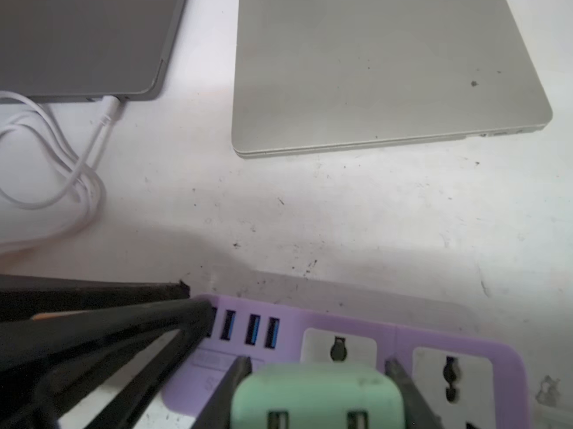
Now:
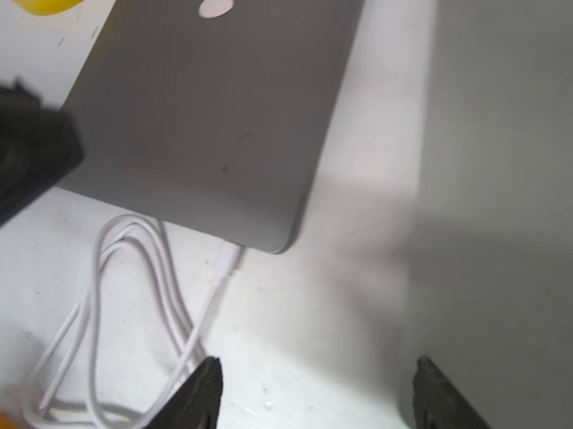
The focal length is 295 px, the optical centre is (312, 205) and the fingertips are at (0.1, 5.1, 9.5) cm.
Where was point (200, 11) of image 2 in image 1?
out of view
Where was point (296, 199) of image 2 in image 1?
[158, 60]
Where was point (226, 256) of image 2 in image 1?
[105, 103]
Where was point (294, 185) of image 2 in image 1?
[155, 49]
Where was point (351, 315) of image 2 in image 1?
[204, 119]
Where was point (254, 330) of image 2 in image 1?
[135, 151]
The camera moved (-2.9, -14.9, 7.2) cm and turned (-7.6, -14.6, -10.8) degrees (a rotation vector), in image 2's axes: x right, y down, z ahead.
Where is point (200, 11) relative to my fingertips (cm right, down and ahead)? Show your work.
In image 1: out of view, so can't triangulate
Estimated depth ~ 21.6 cm
Right of the camera ~ -8.2 cm
Down from the camera ~ -13.3 cm
From the fingertips = (right, down, depth) - fingertips = (-8.2, -13.3, 21.6) - (0.1, 5.1, 9.5) = (-8.3, -18.4, 12.1) cm
Between the fingers? no
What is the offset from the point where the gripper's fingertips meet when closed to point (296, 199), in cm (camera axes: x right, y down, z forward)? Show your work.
In image 1: (158, 60)
Lens distortion: small
With the camera's turn undone = (158, 60) rotated by (7.6, 14.6, 10.8) degrees = (268, 3)
Shift in y = 3 - 199 = -196 px
Pixels from centre = 3 - 205 = -202 px
Depth = (focal length * move down - pixels from centre * move ahead) / shift = (295 * (-14.9) - (-202) * 7.2) / (-196) = (-4395.5 - (-1454.4)) / (-196) = -2941.1 / (-196) = 15.0 cm
Right of the camera = (x - centre x) * depth / focal length = (296 - 312) * 15.0 / 295 = -0.8 cm
Down from the camera = (y - centre y) * depth / focal length = (199 - 205) * 15.0 / 295 = -0.3 cm
From the fingertips = (right, down, depth) - fingertips = (-0.8, -0.3, 15.0) - (0.1, 5.1, 9.5) = (-0.9, -5.4, 5.5) cm
Between the fingers? no
